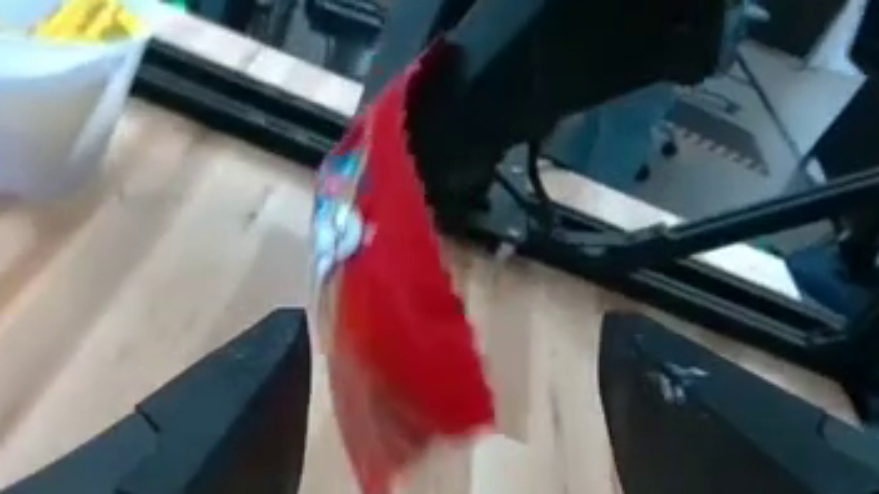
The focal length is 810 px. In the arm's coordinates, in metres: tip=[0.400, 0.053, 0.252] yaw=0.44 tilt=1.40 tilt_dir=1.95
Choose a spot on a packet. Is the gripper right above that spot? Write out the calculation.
Packet: at (393, 293)
Spot straight below the gripper: (464, 352)
Gap right in the image ~ -0.011 m
Gap up in the image ~ 0.002 m
Image right, in the arm's axes = (cos(yaw), sin(yaw)) = (cos(0.44), sin(0.44)) = (0.905, 0.426)
Image up, in the arm's axes = (-sin(yaw), cos(yaw)) = (-0.426, 0.905)
Move = gap right * image right + gap up * image up = -0.011 * (0.905, 0.426) + 0.002 * (-0.426, 0.905) = (-0.011, -0.003) m
Target = tip + move = (0.400, 0.053) + (-0.011, -0.003) = (0.389, 0.050) m
Distance to move = sqrt((-0.011)**2 + (-0.003)**2) = 0.011 m
Lined up (within 0.02 m)? 0.011 < 0.02, so yes
